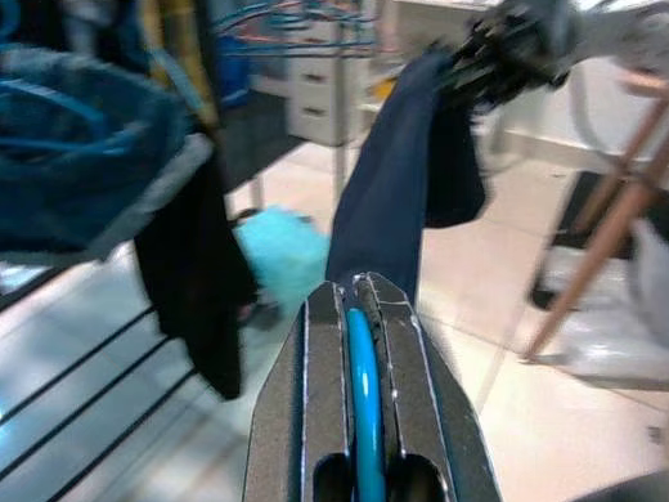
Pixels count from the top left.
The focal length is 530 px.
- What distance is the surface at (665,426) from the camera at in centimeters?
= 105.8
- How far is the surface at (193,492) to the surface at (665,426) in centimeters?
= 91.6
- need distance the surface at (129,209) to the surface at (632,397)
[centimeters]
= 105.1
- Which has the larger distance to the camera, the surface at (129,209) or the surface at (193,492)?
= surface at (193,492)
- Does the surface at (126,135) appear deeper in the image than the surface at (632,397)? Return a boolean.
= False
- Find the depth of the surface at (369,346). [centimeters]
= 7.9
